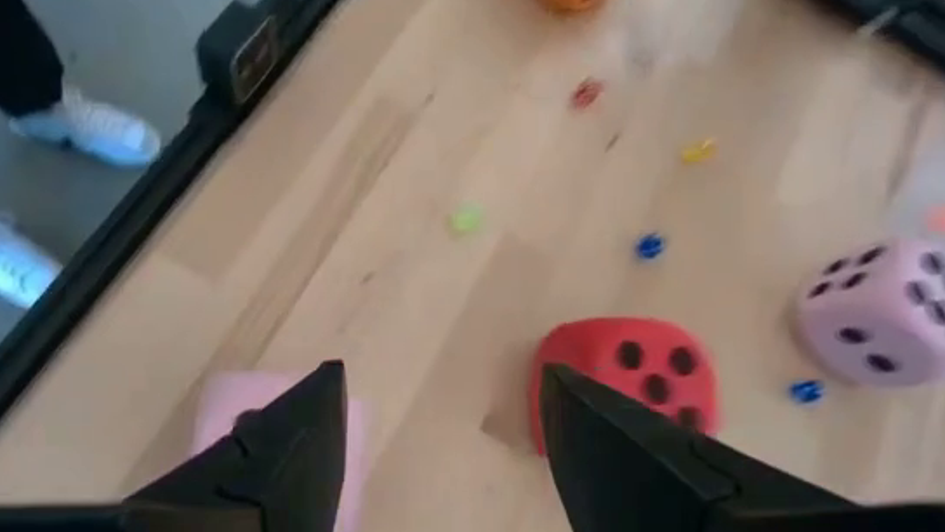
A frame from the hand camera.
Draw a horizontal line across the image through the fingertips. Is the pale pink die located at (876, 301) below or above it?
above
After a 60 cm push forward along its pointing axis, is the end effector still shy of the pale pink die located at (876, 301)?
no
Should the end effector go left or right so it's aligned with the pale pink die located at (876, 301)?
right
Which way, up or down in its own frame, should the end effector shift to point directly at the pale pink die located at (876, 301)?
down
